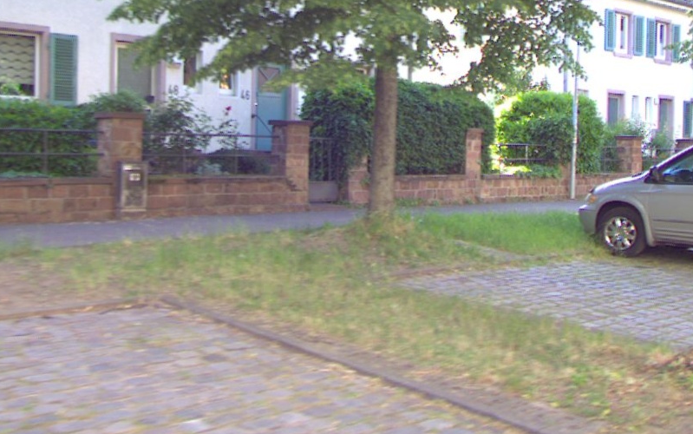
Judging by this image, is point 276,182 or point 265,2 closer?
point 265,2

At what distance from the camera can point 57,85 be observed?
15985mm

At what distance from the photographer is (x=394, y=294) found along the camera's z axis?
7.86 metres

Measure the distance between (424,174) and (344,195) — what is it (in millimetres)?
2023

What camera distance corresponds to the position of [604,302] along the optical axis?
27.4 ft

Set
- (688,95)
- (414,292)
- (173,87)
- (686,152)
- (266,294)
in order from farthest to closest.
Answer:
(688,95)
(173,87)
(686,152)
(414,292)
(266,294)

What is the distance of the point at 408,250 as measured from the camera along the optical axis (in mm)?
10440

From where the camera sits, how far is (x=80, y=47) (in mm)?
16294

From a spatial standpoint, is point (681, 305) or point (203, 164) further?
point (203, 164)

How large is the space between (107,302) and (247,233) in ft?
13.2

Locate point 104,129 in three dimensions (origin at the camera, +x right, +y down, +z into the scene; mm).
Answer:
(-3643, -1257, 12743)

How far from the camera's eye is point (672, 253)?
39.4 feet

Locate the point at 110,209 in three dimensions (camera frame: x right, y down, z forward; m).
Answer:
(-3.50, -0.11, 12.63)

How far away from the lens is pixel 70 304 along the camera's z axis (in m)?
6.90

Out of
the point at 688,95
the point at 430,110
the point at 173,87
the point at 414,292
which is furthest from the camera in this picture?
the point at 688,95

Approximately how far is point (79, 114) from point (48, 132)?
78 cm

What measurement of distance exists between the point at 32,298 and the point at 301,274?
8.81 feet

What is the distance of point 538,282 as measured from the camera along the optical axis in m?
9.33

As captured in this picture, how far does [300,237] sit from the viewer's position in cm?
1074

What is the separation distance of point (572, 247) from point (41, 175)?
7.35m

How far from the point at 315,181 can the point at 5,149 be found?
578 centimetres

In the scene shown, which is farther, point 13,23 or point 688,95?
point 688,95

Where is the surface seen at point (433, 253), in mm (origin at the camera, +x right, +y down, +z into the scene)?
(1034, 416, 10433)
